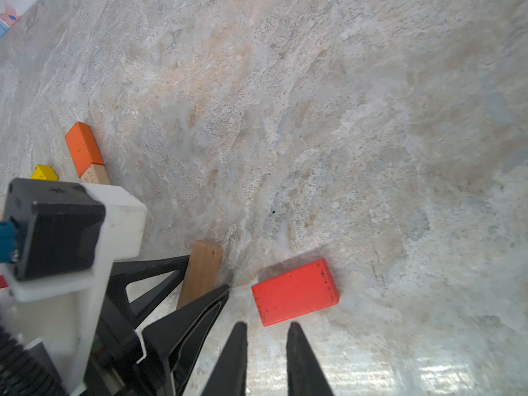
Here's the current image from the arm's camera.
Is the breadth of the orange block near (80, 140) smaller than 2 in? Yes.
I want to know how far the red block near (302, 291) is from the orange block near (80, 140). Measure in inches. Approximately 11.9 in.
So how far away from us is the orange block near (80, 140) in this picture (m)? Approximately 0.290 m.
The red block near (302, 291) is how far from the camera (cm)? Approximately 17.8 cm.
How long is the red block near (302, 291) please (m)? Approximately 0.062 m.
